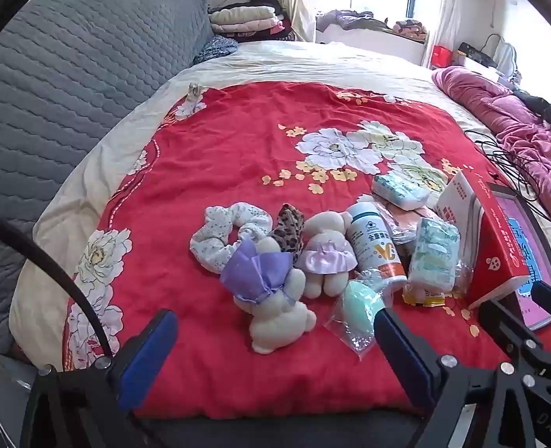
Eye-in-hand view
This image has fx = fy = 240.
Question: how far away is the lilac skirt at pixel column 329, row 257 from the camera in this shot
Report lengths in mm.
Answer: 236 mm

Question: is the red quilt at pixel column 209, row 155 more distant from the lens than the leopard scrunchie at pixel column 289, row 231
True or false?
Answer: true

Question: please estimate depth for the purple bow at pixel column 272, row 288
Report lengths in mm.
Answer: 190 mm

